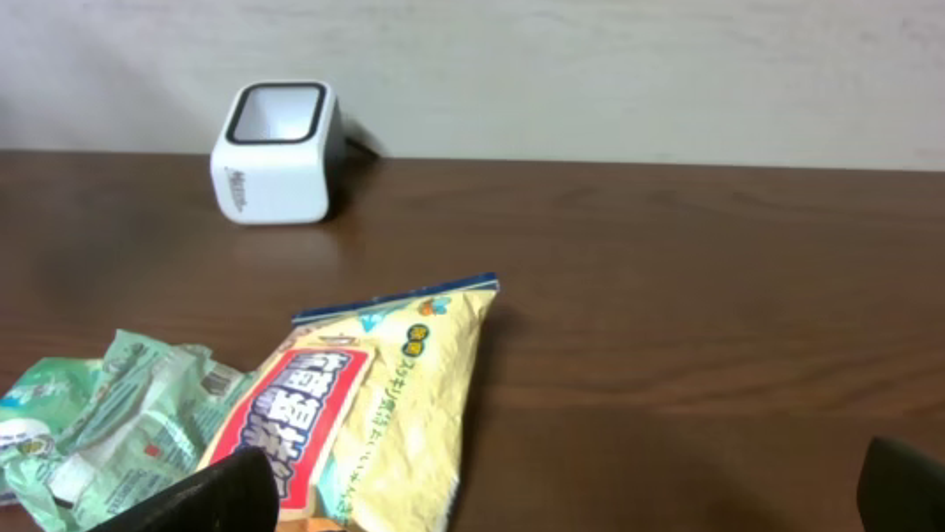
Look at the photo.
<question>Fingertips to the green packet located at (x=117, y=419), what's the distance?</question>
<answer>0.244 metres</answer>
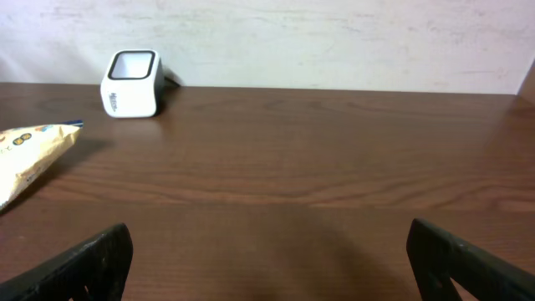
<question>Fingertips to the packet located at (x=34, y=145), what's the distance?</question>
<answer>0.363 metres</answer>
